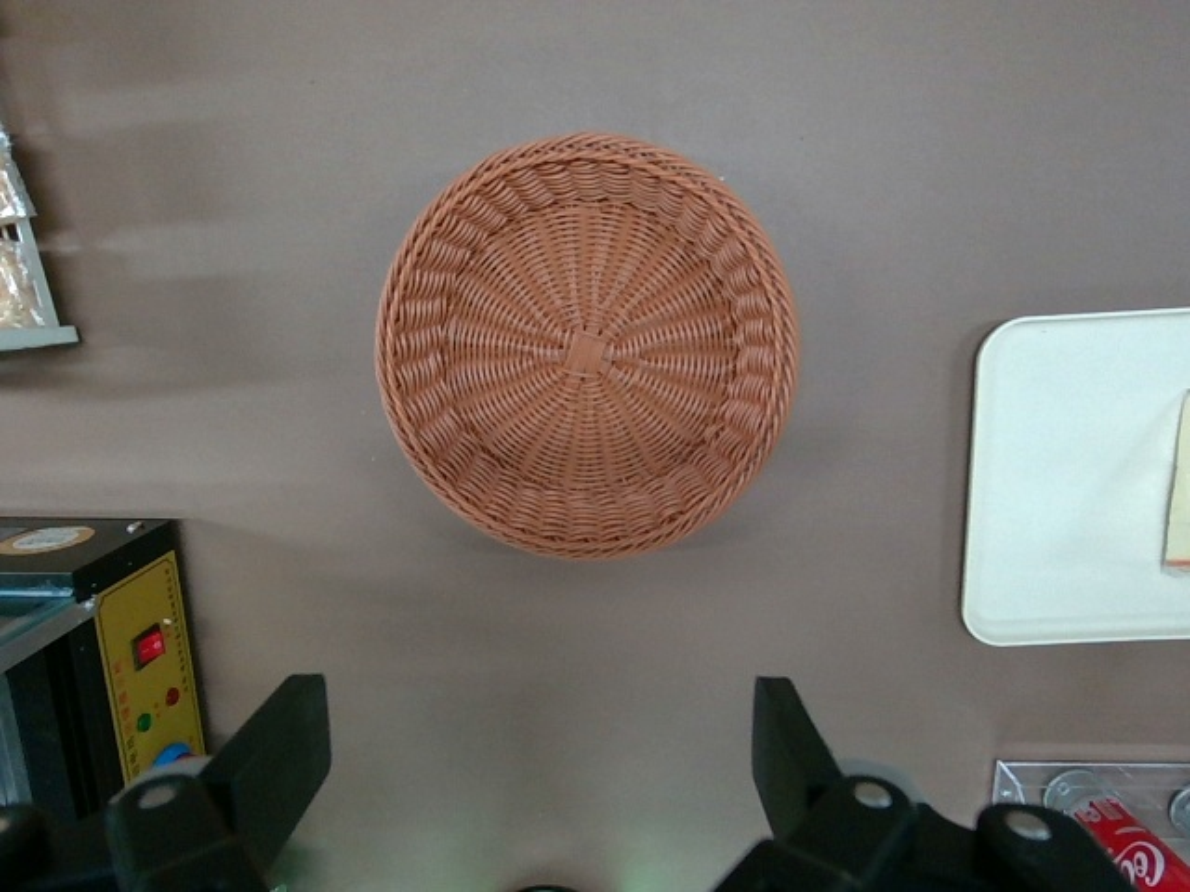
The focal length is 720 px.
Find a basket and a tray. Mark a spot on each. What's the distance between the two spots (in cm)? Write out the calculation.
Basket: at (586, 342), depth: about 54.0 cm
Tray: at (1070, 484), depth: about 56.1 cm
Offset in the image plane: about 39.3 cm
Depth offset = 56.1 - 54.0 = 2.1 cm
Distance = sqrt(offset in the image plane^2 + depth offset^2) = sqrt(39.3^2 + 2.1^2) = 39.4 cm
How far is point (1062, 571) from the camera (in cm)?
57.8
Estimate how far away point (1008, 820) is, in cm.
9.7
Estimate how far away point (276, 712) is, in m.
0.13
